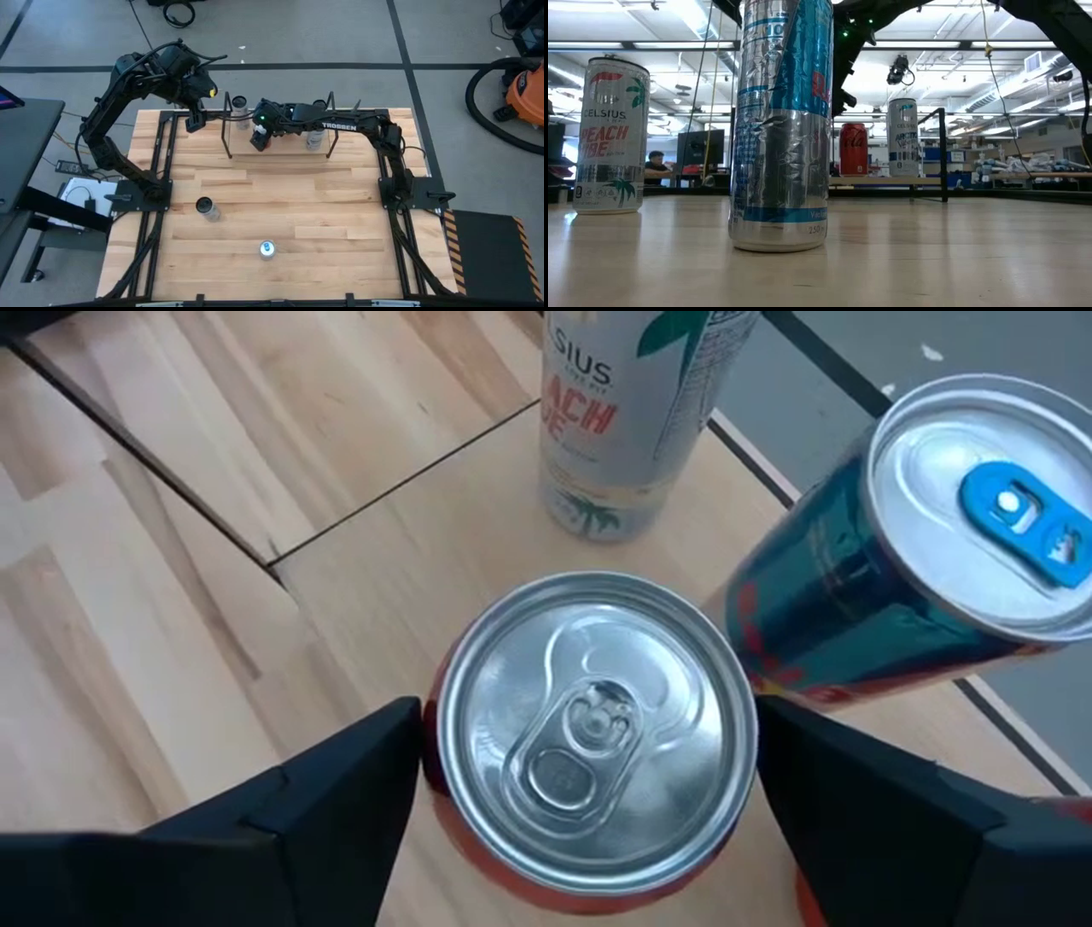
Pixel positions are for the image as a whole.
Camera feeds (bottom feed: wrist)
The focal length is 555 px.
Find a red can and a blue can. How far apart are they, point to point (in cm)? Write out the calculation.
Red can: at (588, 722), depth ≈ 9.7 cm
Blue can: at (929, 568), depth ≈ 9.4 cm
Gap in the image plane ≈ 6.4 cm
Depth gap = 9.7 - 9.4 = 0.3 cm
Straight-line distance = √(gap in the image plane² + depth gap²) = √(6.4² + 0.3²) = 6.4 cm
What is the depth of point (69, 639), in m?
0.265
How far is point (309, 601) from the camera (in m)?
0.228
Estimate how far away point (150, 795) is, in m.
0.246
